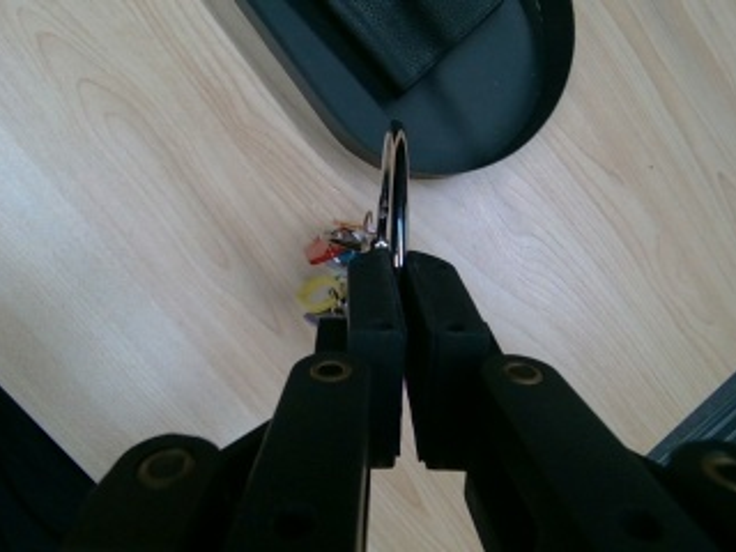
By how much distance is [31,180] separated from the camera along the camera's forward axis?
26.1 centimetres

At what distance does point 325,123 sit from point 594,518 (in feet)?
0.86

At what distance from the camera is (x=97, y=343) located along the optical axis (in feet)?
0.90

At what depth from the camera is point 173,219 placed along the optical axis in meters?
0.28

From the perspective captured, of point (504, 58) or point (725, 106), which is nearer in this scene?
point (504, 58)

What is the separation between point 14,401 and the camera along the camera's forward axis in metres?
0.27

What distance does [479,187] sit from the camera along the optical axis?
1.017 ft

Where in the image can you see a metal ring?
(396,196)

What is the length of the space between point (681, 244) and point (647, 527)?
0.35 metres

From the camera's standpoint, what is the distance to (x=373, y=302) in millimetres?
89

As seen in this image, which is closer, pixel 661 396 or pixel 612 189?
pixel 612 189

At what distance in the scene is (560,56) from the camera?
0.29 m

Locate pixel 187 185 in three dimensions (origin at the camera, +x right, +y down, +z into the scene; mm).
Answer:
(-101, -51, 276)

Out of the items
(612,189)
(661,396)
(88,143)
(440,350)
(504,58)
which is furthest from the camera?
(661,396)

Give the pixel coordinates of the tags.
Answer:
(323, 249)

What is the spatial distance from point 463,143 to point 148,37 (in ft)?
0.61

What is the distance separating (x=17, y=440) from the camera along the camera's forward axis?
31.0 cm

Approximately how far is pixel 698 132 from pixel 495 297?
17.9 centimetres

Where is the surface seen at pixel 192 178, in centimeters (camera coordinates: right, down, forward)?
(-9.8, -5.5, 27.7)
